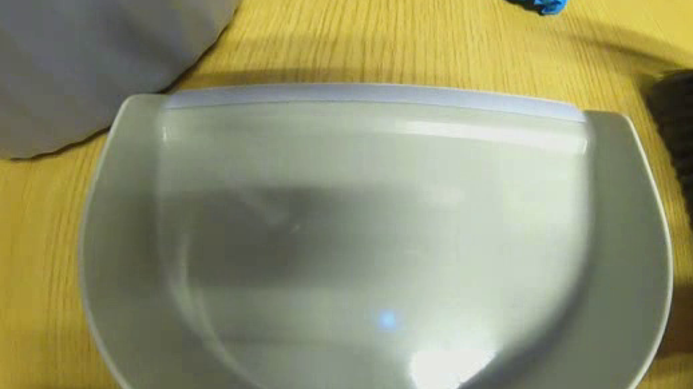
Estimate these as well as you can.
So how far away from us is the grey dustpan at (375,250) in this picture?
~15.1 cm
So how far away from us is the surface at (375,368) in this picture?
~13.6 cm
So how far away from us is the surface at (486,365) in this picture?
~13.4 cm
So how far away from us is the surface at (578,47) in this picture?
~21.2 cm
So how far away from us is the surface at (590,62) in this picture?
~20.7 cm
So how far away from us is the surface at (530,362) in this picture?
~13.0 cm
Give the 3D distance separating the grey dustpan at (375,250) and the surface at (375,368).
~4.8 cm
